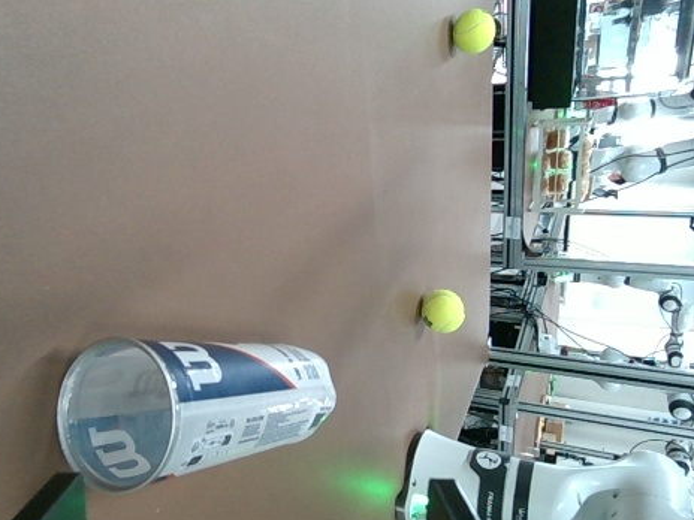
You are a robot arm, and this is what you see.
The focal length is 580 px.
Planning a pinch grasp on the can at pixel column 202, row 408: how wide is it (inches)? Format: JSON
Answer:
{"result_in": 2.9}
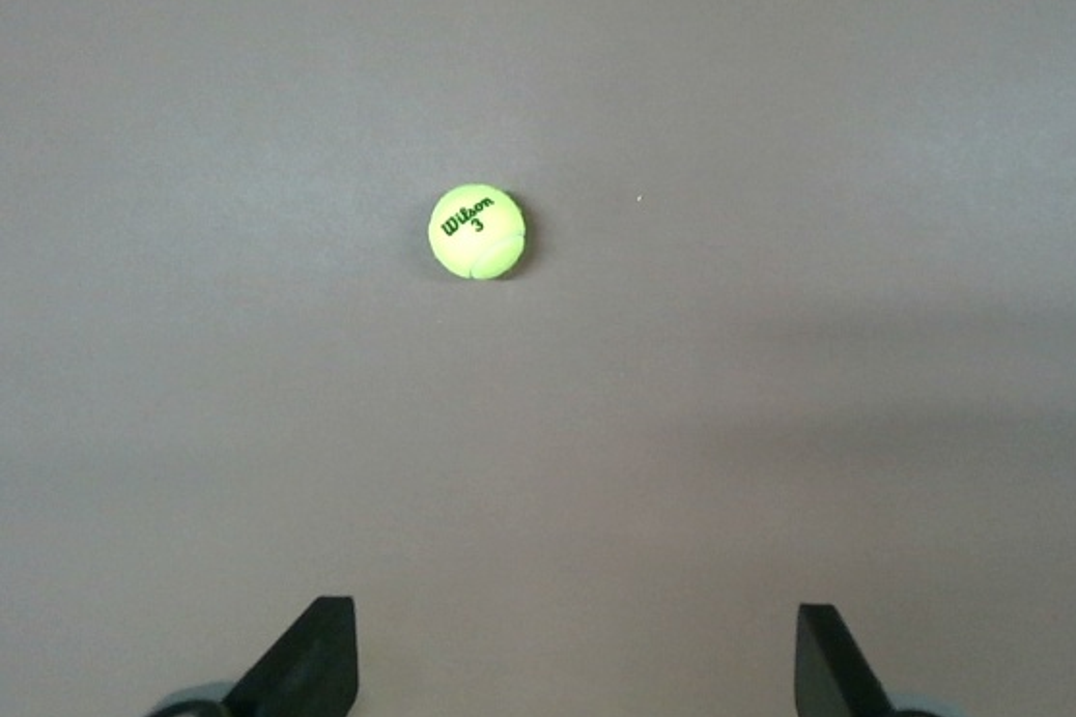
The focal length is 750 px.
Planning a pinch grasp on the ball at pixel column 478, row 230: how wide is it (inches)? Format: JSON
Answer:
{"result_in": 2.7}
